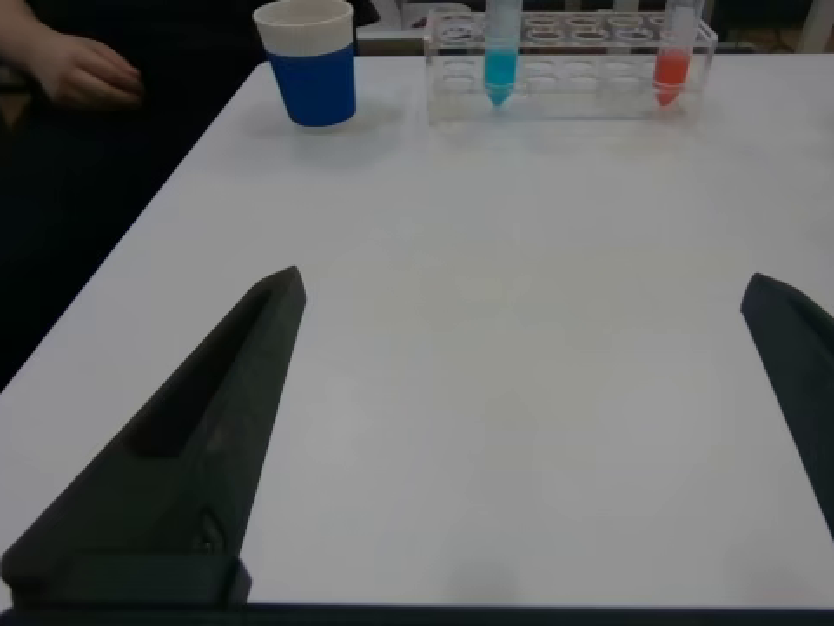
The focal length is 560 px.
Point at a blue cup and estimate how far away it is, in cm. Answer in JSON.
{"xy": [301, 46], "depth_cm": 42.7}
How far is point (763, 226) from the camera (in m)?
0.387
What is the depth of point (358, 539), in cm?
23.3
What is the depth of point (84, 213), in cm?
65.7
